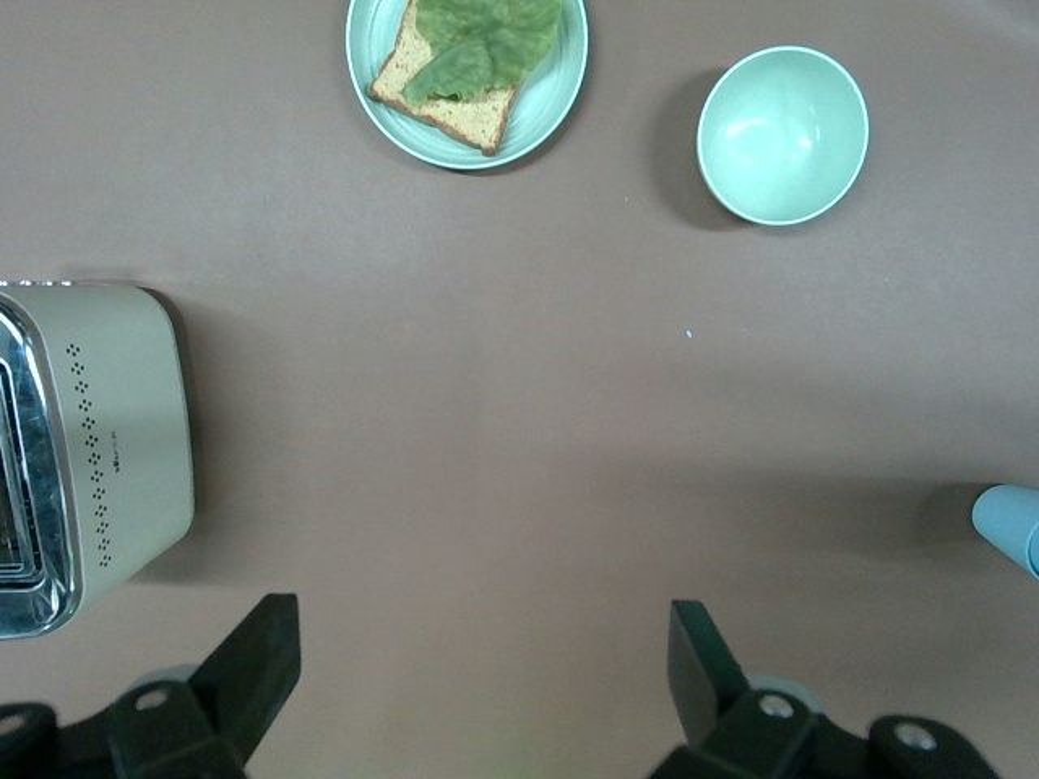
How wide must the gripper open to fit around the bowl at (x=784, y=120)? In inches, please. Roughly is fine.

5 in

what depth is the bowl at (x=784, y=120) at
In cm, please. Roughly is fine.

53 cm

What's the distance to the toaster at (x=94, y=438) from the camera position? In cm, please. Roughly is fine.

46 cm

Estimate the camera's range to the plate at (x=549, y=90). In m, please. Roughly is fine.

0.53 m

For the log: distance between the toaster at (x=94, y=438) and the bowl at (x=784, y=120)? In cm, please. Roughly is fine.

60 cm

